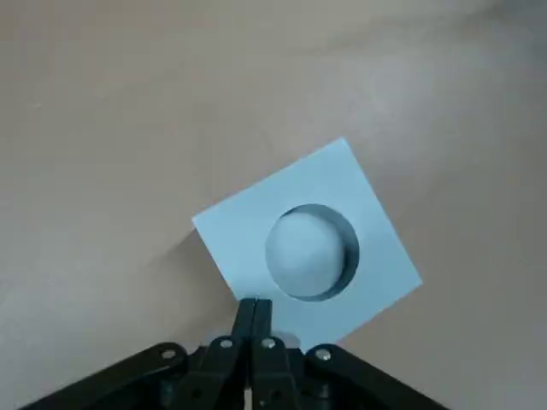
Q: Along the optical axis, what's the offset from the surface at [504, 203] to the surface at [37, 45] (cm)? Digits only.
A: -4.9
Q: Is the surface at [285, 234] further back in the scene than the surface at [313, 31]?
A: No
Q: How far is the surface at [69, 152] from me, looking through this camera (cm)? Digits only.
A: 22.8
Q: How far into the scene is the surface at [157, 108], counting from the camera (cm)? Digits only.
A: 24.0
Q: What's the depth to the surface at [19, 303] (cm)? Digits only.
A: 21.7
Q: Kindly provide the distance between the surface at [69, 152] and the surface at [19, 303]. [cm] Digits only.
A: 10.6
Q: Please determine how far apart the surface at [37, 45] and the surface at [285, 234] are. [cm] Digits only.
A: 21.9
